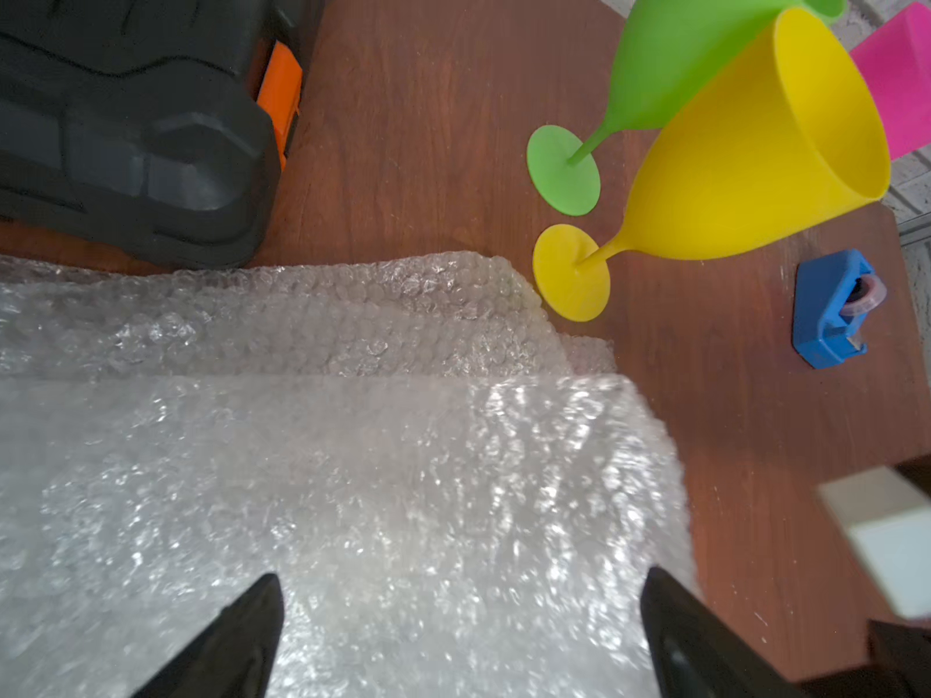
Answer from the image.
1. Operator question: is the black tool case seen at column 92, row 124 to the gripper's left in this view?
yes
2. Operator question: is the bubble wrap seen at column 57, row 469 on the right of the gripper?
no
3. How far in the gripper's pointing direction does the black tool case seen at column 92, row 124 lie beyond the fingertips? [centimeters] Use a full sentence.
In the gripper's forward direction, the gap from the tips to the black tool case seen at column 92, row 124 measures 7.9 cm.
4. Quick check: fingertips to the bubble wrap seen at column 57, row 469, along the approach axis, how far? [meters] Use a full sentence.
In the gripper's forward direction, the gap from the tips to the bubble wrap seen at column 57, row 469 measures 0.051 m.
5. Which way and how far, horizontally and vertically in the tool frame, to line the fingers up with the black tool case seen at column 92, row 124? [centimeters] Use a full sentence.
To line the gripper up with the black tool case seen at column 92, row 124 in its own frame, it should move 11.8 cm to the left and 9.4 cm up.
